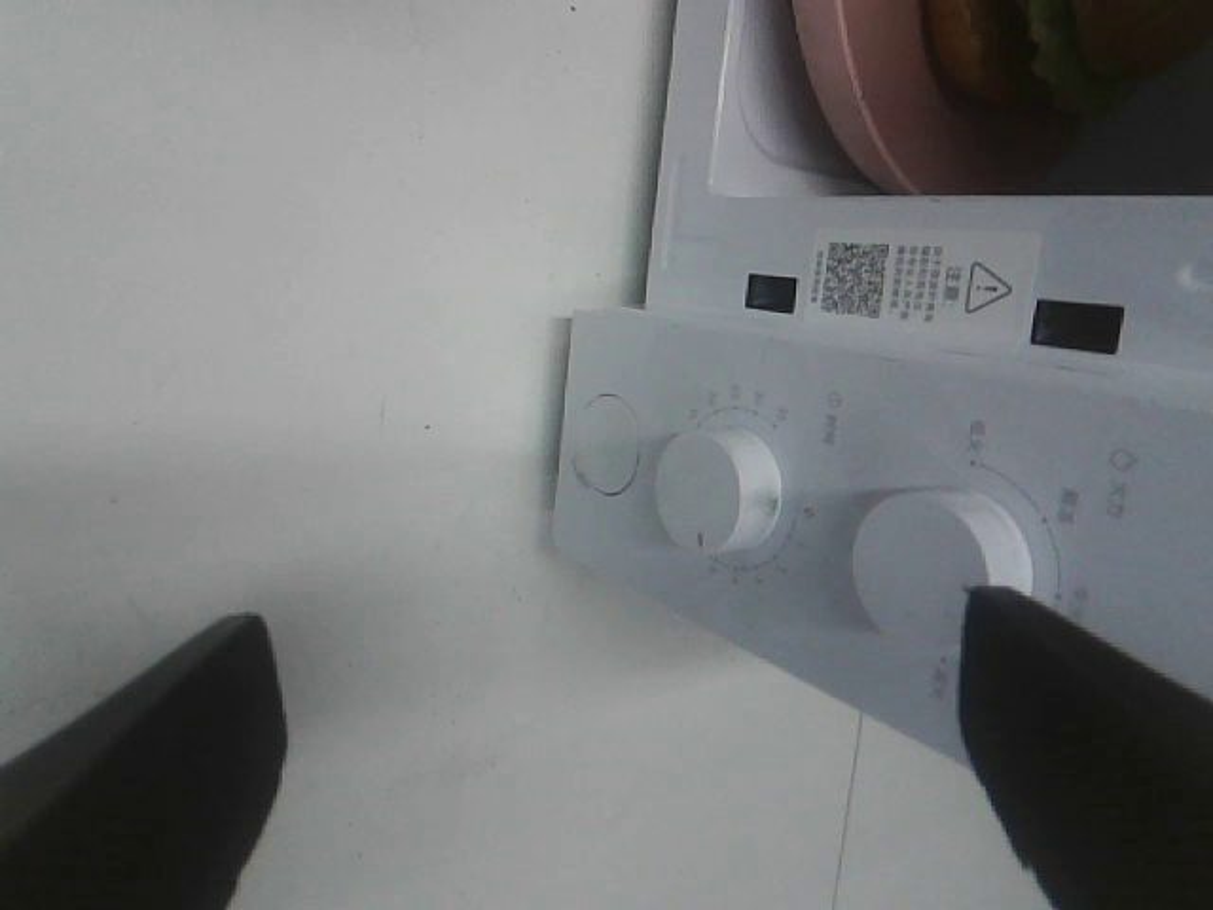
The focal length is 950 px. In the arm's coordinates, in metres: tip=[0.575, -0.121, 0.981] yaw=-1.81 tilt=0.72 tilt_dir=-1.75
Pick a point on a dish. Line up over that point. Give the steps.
Dish: pixel (863, 95)
Going straight down, the gripper lands at: (99, 350)
Gap right in the image ≈ 0.220 m
Gap up in the image ≈ 0.071 m
Image right, in the arm's axes = (cos(yaw), sin(yaw)) = (cos(-1.81), sin(-1.81)) = (-0.237, -0.972)
Image up, in the arm's axes = (-sin(yaw), cos(yaw)) = (0.972, -0.237)
Move = gap right × image right + gap up × image up = 0.220 × (-0.237, -0.972) + 0.071 × (0.972, -0.237) = (0.017, -0.231) m
Target = tip + move = (0.575, -0.121) + (0.017, -0.231) = (0.592, -0.352) m
Length of the move = √(0.017² + (-0.231)²) = 0.232 m
Lined up already (within 0.02 m)? 0.232 ≥ 0.02, so no
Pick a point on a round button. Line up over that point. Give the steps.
Round button: pixel (607, 442)
Going straight down, the gripper lands at: (99, 350)
Gap right in the image ≈ 0.133 m
Gap up in the image ≈ -0.041 m
Image right, in the arm's axes = (cos(yaw), sin(yaw)) = (cos(-1.81), sin(-1.81)) = (-0.237, -0.972)
Image up, in the arm's axes = (-sin(yaw), cos(yaw)) = (0.972, -0.237)
Move = gap right × image right + gap up × image up = 0.133 × (-0.237, -0.972) + (-0.041) × (0.972, -0.237) = (-0.071, -0.120) m
Target = tip + move = (0.575, -0.121) + (-0.071, -0.120) = (0.504, -0.241) m
Length of the move = √((-0.071)² + (-0.120)²) = 0.139 m
Lined up already (within 0.02 m)? 0.139 ≥ 0.02, so no
